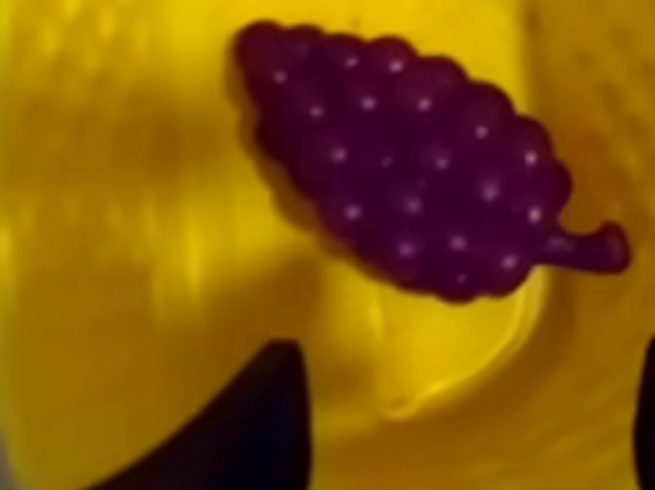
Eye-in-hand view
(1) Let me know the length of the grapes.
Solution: ~11.7 centimeters.
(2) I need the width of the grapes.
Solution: ~6.6 centimeters.
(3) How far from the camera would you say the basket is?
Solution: ~23.1 centimeters.
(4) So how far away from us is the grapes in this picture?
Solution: ~25.1 centimeters.
